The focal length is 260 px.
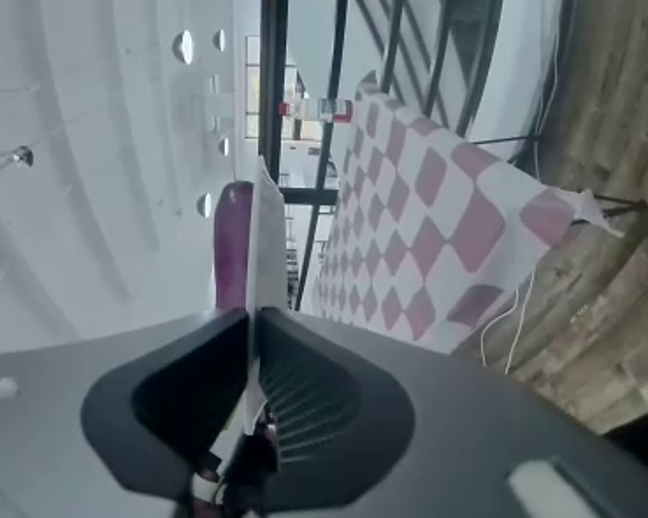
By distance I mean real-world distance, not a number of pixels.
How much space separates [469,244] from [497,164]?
0.111 m

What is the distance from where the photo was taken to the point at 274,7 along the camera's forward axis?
54.2 centimetres

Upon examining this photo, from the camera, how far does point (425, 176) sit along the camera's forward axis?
0.448 meters

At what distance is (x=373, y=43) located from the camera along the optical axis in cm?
177.6

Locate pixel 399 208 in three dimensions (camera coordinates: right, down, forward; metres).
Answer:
(0.157, -0.100, 0.551)

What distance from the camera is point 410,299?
526 mm

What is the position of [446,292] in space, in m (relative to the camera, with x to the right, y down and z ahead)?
(0.187, 0.055, 0.417)

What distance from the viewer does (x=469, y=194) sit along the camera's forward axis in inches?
13.78

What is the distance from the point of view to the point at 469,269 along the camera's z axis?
14.40 inches

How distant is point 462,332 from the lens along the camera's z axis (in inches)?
17.21

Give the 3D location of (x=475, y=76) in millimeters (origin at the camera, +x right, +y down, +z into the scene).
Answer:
(630, -653, 850)

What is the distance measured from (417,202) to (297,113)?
1.340ft

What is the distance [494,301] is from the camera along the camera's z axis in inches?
14.96

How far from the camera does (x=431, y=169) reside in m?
0.431

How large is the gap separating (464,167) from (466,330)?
0.253 metres
